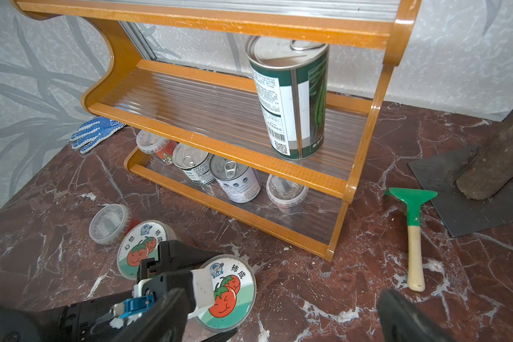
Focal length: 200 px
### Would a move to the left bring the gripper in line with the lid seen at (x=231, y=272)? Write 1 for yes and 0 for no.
1

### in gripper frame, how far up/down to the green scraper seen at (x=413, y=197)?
down: 8.4 centimetres

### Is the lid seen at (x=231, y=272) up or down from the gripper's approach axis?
down

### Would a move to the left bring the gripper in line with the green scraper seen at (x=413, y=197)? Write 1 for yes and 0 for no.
0

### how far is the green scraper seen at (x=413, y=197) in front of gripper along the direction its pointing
about 22.9 centimetres

